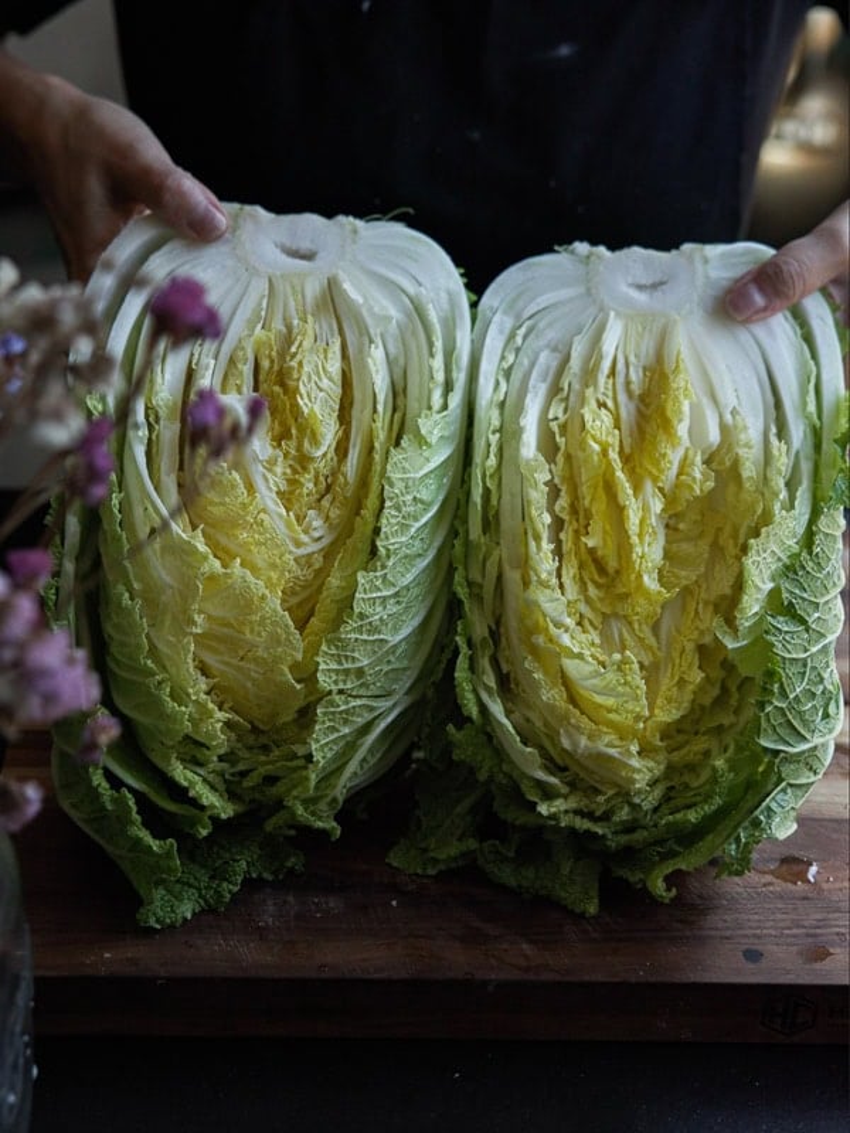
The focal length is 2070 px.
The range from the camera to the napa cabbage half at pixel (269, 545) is 830 mm.
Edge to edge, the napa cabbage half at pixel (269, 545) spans 153 mm.
